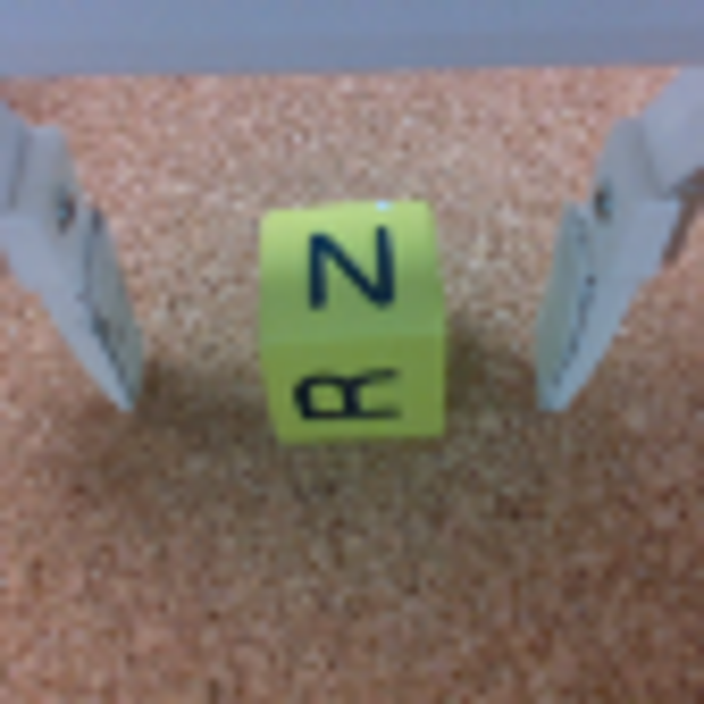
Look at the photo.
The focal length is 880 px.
What depth does the camera see the spot at pixel (230, 322) at? -> In this image, the depth of the spot at pixel (230, 322) is roughly 0.192 m.
Depth to the yellow block located at (356, 322), please. -> The camera's distance to the yellow block located at (356, 322) comes out to 0.157 m.
From where this photo was taken, how far away is the spot at pixel (356, 322)? -> The distance from the camera to the spot at pixel (356, 322) is 0.157 m.
What's the depth of the spot at pixel (557, 146) in this frame? -> Along the camera's viewing axis, the spot at pixel (557, 146) is 0.221 m out.
